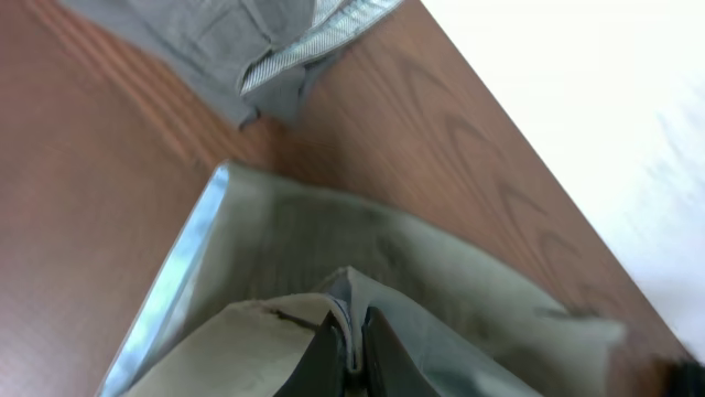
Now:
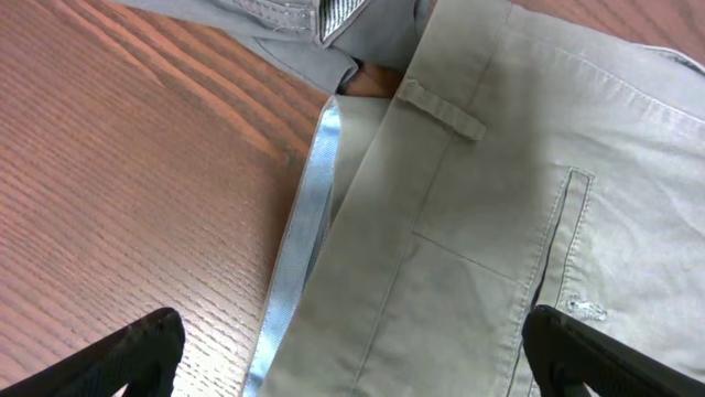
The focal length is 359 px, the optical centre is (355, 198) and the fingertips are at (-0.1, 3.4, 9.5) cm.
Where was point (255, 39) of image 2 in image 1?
[191, 78]
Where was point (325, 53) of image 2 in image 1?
[239, 99]
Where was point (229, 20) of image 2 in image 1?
[177, 62]
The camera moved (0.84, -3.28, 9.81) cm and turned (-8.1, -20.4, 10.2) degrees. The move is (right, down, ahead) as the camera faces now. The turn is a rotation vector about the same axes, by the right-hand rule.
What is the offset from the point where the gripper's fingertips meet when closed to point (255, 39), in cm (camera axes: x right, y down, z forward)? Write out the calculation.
In image 1: (191, 78)
Lens distortion: small
Without the rotation = (191, 78) rotated by (8.1, 20.4, -10.2) degrees = (303, 53)
Parallax in x = 303 - 255 = 48 px
Pixels from centre = 303 - 355 = -52 px
Depth = (focal length · move right - pixels from centre · move ahead) / parallax = (359 · 0.84 - (-52) · 9.81) / 48 = (301.56 - (-510.12)) / 48 = 811.68 / 48 = 16.9 cm
Right of the camera = (x - centre x) · depth / focal length = (255 - 355) · 16.9 / 359 = -4.7 cm
Down from the camera = (y - centre y) · depth / focal length = (39 - 198) · 16.9 / 359 = -7.5 cm
From the fingertips = (right, down, depth) - fingertips = (-4.7, -7.5, 16.9) - (-0.1, 3.4, 9.5) = (-4.6, -10.9, 7.4) cm
Between the fingers? no
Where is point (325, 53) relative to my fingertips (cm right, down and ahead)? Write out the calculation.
In image 1: (239, 99)
Lens distortion: small, but there's too little parallax to triangulate reliably
Estimated depth ≈ 16.5 cm
Right of the camera = (x - centre x) · depth / focal length = (325 - 355) · 16.5 / 359 = -1.4 cm
Down from the camera = (y - centre y) · depth / focal length = (53 - 198) · 16.5 / 359 = -6.7 cm
From the fingertips = (right, down, depth) - fingertips = (-1.4, -6.7, 16.5) - (-0.1, 3.4, 9.5) = (-1.3, -10.1, 7.0) cm
Between the fingers? no
